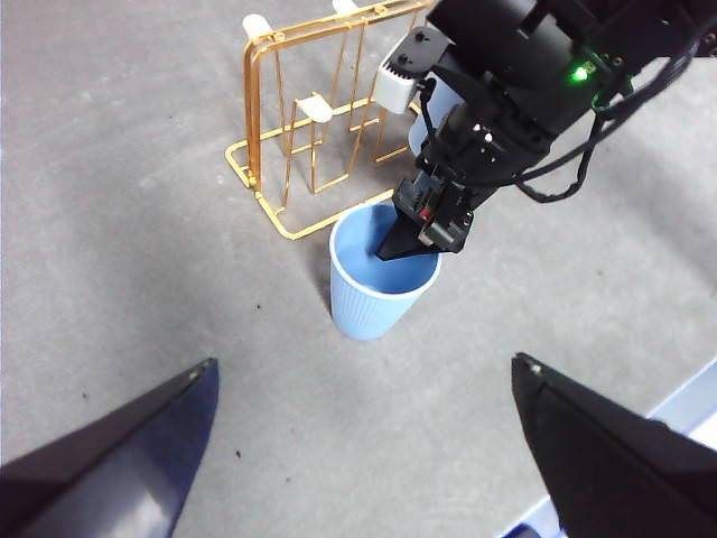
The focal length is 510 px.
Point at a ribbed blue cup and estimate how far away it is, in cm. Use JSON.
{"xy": [360, 308], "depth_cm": 38.8}
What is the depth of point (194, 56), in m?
0.594
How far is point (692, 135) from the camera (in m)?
0.677
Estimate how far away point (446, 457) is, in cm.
41.2
